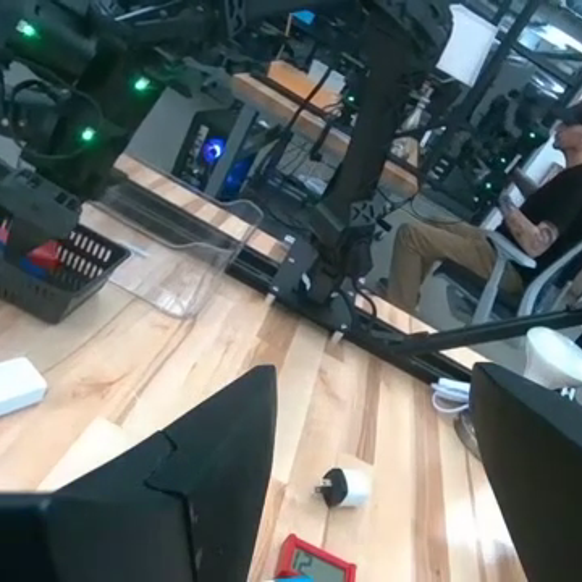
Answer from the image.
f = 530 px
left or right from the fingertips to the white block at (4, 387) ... left
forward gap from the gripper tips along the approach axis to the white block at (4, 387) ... 24.4 cm
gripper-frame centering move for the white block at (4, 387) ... left by 25.7 cm / down by 14.1 cm
